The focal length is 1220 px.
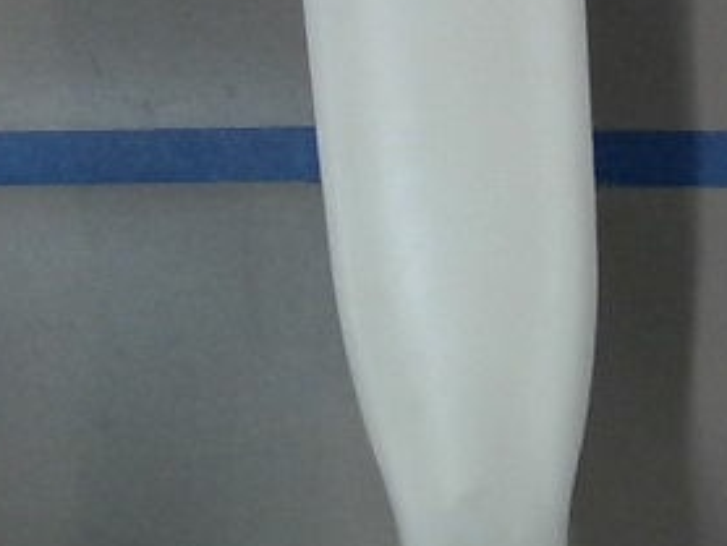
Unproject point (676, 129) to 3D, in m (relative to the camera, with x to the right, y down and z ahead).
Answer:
(0.055, -0.025, 0.213)

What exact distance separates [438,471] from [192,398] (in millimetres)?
64

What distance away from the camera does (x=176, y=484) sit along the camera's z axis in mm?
229

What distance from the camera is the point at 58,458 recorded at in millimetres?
232

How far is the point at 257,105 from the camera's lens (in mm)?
224

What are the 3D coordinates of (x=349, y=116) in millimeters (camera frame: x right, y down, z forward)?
(-2, -22, 175)

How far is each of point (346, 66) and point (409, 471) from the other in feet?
0.20

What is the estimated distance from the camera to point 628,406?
0.22 m

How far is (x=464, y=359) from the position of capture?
175 mm

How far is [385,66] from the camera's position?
17.0 centimetres

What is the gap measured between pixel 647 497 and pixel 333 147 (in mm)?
89

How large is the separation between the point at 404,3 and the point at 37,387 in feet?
0.36

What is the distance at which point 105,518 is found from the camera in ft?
0.76

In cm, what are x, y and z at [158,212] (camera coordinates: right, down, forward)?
(-3.8, -1.1, 22.7)

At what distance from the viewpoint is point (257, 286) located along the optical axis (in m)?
0.23

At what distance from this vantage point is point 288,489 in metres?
0.23

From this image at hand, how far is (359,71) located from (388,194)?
0.02 metres

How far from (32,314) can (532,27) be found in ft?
0.38
